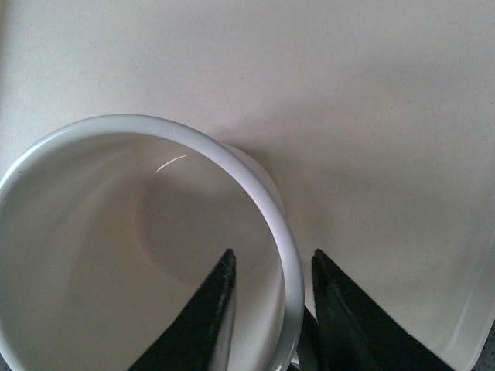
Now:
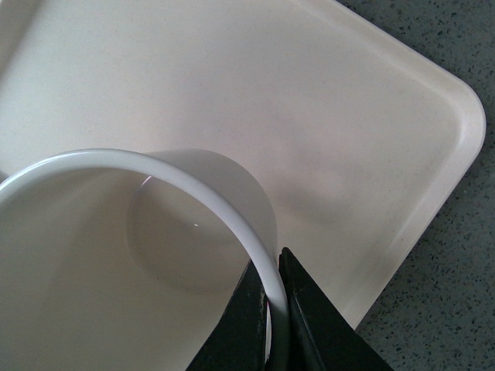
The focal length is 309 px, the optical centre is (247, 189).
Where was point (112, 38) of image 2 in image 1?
[92, 53]
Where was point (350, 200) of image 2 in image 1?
[437, 153]
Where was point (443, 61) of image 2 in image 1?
out of view
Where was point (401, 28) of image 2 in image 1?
out of view
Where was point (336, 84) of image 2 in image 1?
[375, 14]
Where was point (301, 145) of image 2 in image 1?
[353, 105]
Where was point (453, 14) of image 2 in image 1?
out of view
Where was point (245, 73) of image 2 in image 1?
[257, 40]
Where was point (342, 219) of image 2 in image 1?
[432, 180]
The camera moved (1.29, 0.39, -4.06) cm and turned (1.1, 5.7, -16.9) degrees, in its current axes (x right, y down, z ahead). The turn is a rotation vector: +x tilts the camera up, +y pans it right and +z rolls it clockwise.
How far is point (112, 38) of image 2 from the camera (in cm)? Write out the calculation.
Same point in image 1: (92, 53)
Lens distortion: small
With the camera's turn undone = (92, 53) rotated by (-1.1, -5.7, 16.9) degrees = (102, 8)
Disparity in y = 8 - 38 = -30 px
Pixels from centre = 8 - 189 = -181 px
Depth = (focal length × move down - pixels from centre × move ahead) / disparity = (309 × 0.39 - (-181) × (-4.06)) / (-30) = (120.51 - 734.86) / (-30) = -614.35 / (-30) = 20.5 cm
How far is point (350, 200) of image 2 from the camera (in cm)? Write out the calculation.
Same point in image 1: (437, 153)
Lens distortion: small
With the camera's turn undone = (437, 153) rotated by (-1.1, -5.7, 16.9) degrees = (398, 210)
Disparity in x = 398 - 350 = 48 px
Pixels from centre = 398 - 247 = 151 px
Depth = (focal length × move right - pixels from centre × move ahead) / disparity = (309 × 1.29 - 151 × (-4.06)) / 48 = (398.61 - (-613.06)) / 48 = 1011.67 / 48 = 21.1 cm
